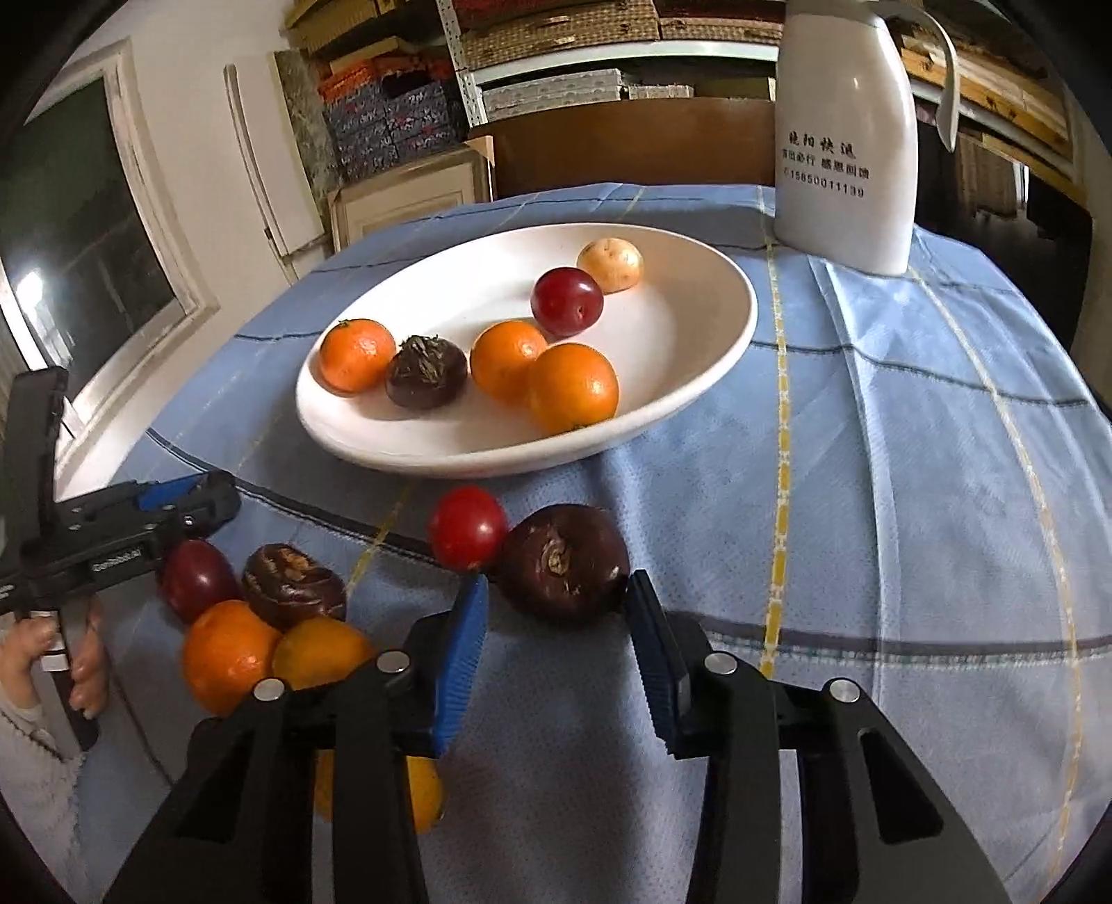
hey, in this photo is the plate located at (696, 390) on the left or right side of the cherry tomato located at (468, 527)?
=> right
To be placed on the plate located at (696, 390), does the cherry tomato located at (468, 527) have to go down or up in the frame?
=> up
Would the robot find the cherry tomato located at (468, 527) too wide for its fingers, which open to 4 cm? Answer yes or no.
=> No
